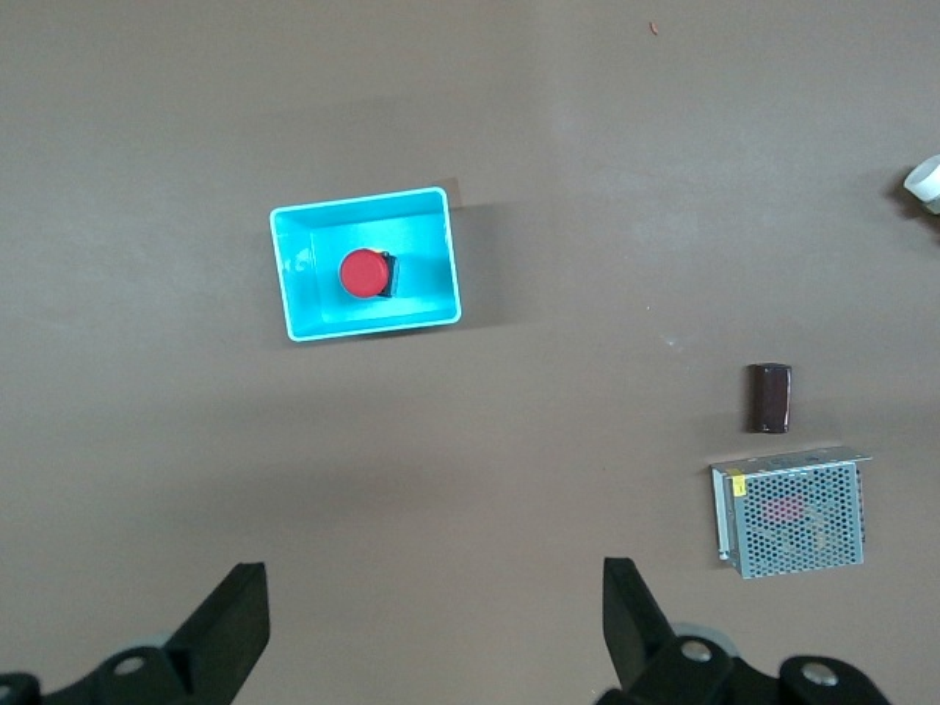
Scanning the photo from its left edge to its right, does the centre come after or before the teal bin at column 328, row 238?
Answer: after
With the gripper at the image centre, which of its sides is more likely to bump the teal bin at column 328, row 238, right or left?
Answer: left
